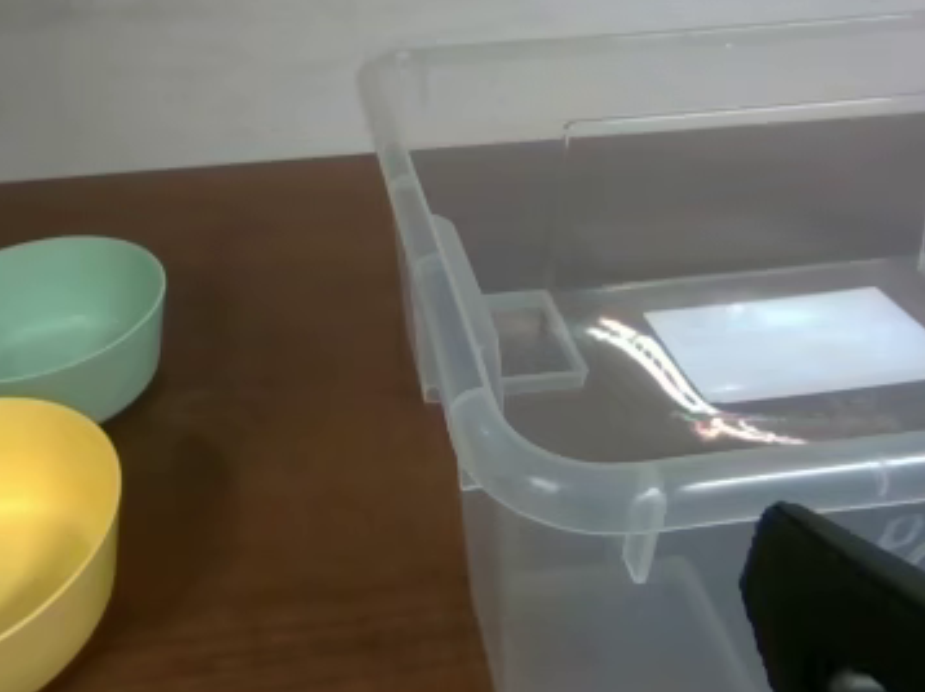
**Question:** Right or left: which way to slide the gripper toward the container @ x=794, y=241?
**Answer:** Right.

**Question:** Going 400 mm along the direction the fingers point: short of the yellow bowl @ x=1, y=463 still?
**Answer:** No.

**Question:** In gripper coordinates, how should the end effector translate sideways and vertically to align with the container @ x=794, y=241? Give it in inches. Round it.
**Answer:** Right by 9 in, down by 4 in.

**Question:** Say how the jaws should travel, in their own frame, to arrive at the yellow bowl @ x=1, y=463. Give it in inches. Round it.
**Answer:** Left by 5 in, down by 5 in, forward by 7 in.

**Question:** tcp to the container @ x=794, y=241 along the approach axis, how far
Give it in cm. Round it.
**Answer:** 33 cm.

